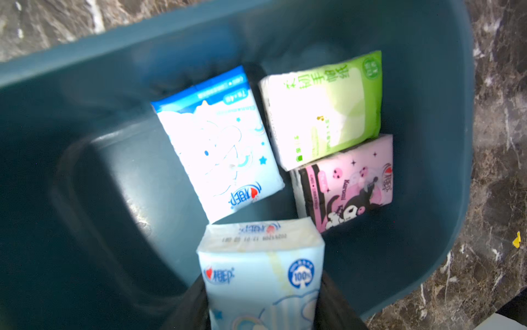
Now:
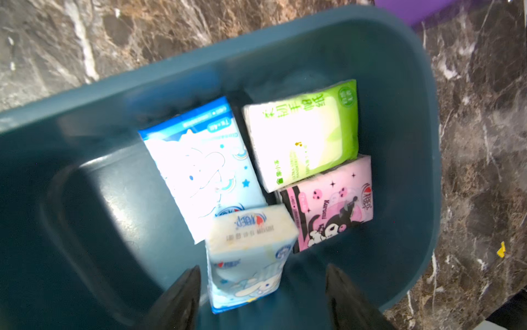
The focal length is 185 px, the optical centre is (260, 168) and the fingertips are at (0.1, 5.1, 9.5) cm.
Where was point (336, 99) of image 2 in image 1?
[360, 70]
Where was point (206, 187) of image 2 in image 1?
[222, 164]
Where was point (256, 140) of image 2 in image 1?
[273, 115]
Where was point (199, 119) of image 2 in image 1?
[214, 90]
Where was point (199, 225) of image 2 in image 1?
[214, 205]
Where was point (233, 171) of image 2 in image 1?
[250, 147]
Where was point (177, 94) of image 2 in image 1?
[191, 60]
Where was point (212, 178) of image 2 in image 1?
[227, 154]
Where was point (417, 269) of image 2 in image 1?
[438, 257]
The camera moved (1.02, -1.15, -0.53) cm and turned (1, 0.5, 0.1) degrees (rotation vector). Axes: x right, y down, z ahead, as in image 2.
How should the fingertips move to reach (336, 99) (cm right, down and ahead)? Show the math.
Match in image 1: (360, 70)
Lens distortion: small, but non-square pixels can throw off triangulation
Estimated depth ≈ 11.6 cm
Right of the camera ≈ 4.7 cm
Down from the camera ≈ -4.1 cm
Offset = (right, down, depth) - fingertips = (4.7, -4.1, 11.6) - (0.1, 5.1, 9.5) = (4.6, -9.2, 2.1) cm
Is that point where the fingertips would close? no
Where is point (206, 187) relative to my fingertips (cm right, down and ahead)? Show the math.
Match in image 1: (222, 164)
Lens distortion: small
Without the rotation = (222, 164) rotated by (-1, -0.5, -0.1) degrees = (220, 167)
Disparity in y = 167 - 187 = -20 px
Pixels from centre = 167 - 168 = -1 px
Depth = (focal length × move down - pixels from centre × move ahead) / disparity = (185 × (-1.15) - (-1) × (-0.53)) / (-20) = (-212.75 - 0.53) / (-20) = -213.28 / (-20) = 10.7 cm
Right of the camera = (x - centre x) × depth / focal length = (206 - 260) × 10.7 / 185 = -3.1 cm
Down from the camera = (y - centre y) × depth / focal length = (187 - 168) × 10.7 / 185 = 1.1 cm
Offset = (right, down, depth) - fingertips = (-3.1, 1.1, 10.7) - (0.1, 5.1, 9.5) = (-3.2, -4.0, 1.2) cm
Is that point where the fingertips would close? no
